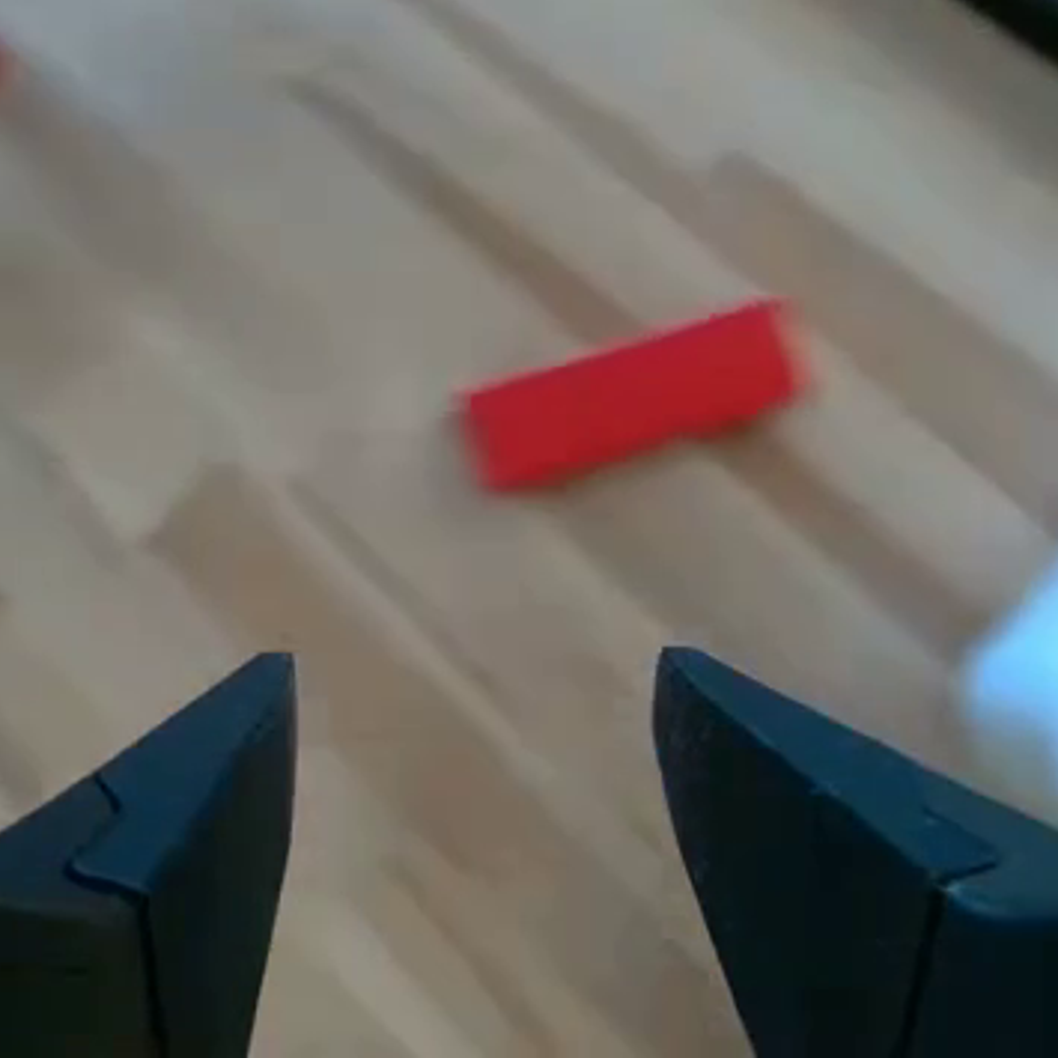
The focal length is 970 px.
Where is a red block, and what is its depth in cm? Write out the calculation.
Pixel: (678, 385)
Endpoints: (475, 447), (789, 351)
Size in the image = √((789 − 475)² + (447 − 351)²) = 328 px
Physical size ≈ 8.7 cm
Distance = focal length × physical size / size in the image = 970 × 8.7 / 328 = 25.7 cm
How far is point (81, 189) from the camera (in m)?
0.32
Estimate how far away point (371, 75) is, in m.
0.30
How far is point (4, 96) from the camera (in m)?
0.32
